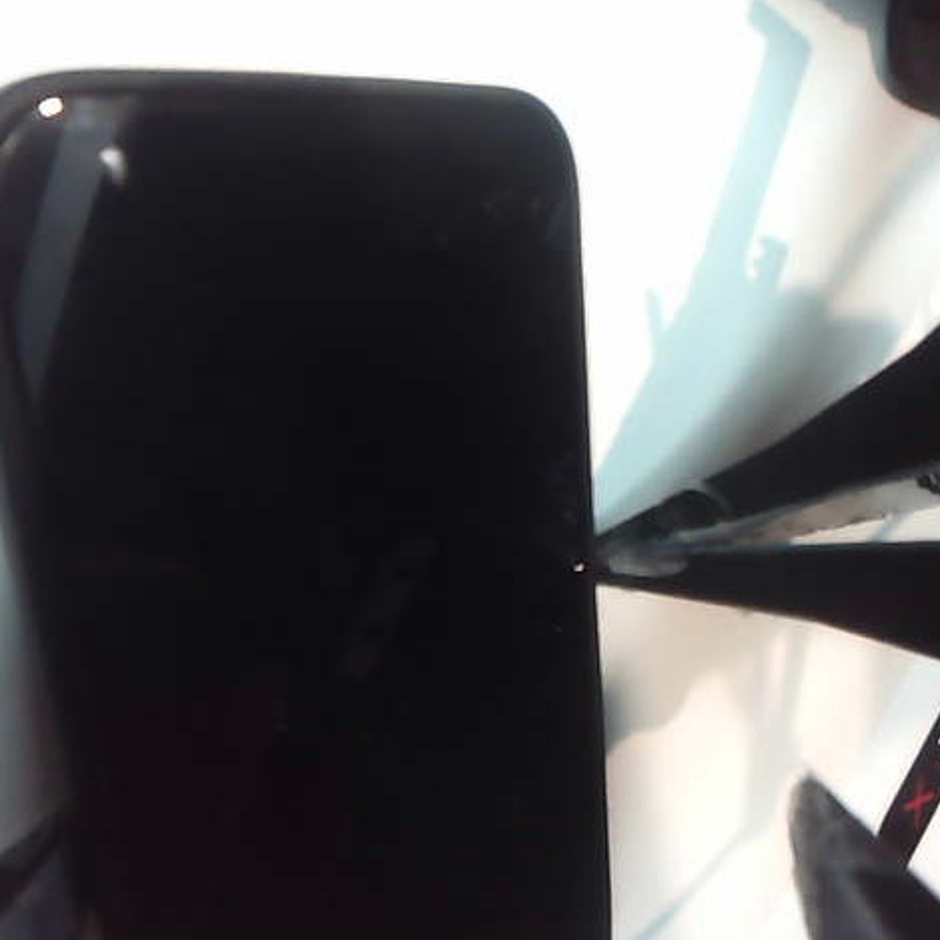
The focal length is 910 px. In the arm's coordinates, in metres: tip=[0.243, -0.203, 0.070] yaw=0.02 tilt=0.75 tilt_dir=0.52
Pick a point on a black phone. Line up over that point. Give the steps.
Black phone: pixel (265, 313)
Going straight down, the gripper lands at: (310, 718)
Offset right in the picture ≈ -0.004 m
Offset up in the picture ≈ 0.052 m
Picture right, in the arm's axes = (cos(yaw), sin(yaw)) = (cos(0.02), sin(0.02)) = (1.000, 0.020)
Picture up, in the arm's axes = (-sin(yaw), cos(yaw)) = (-0.020, 1.000)
Move = offset right × picture right + offset up × picture up = -0.004 × (1.000, 0.020) + 0.052 × (-0.020, 1.000) = (-0.005, 0.052) m
Target = tip + move = (0.243, -0.203) + (-0.005, 0.052) = (0.238, -0.151) m
Distance to move = √((-0.005)² + 0.052²) = 0.052 m
Already lined up (within 0.02 m)? 0.052 ≥ 0.02, so no
